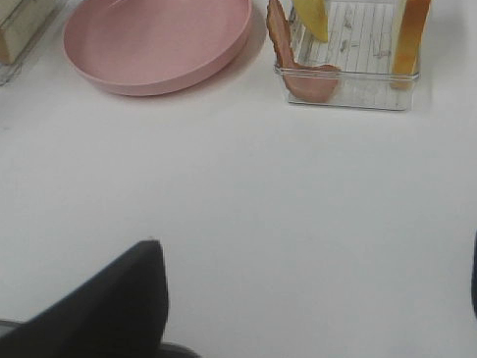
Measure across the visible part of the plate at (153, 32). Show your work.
True size ≈ 19.9 cm
Edge pixels: (65, 54), (250, 8)
Apparent size = √((250 - 65)² + (54 - 8)²) = 191 px
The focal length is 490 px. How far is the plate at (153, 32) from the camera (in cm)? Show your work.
Depth = focal length × true size / apparent size = 490 × 19.9 / 191 = 51.1 cm
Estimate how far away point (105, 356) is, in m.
0.09
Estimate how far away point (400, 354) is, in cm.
33.3
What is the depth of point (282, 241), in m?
0.39
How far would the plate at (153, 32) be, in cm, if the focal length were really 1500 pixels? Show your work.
Depth = focal length × true size / apparent size = 1500 × 19.9 / 191 = 156.3 cm
